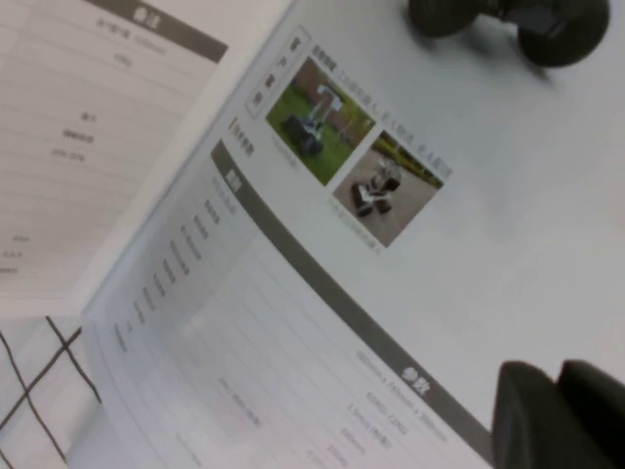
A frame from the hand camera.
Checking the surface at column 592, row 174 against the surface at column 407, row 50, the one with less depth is the surface at column 592, row 174.
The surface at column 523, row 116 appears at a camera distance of 18.0 centimetres.
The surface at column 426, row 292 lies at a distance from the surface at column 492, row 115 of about 5.9 centimetres.
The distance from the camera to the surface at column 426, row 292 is 19.2 centimetres.
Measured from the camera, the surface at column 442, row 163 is 19.0 centimetres away.
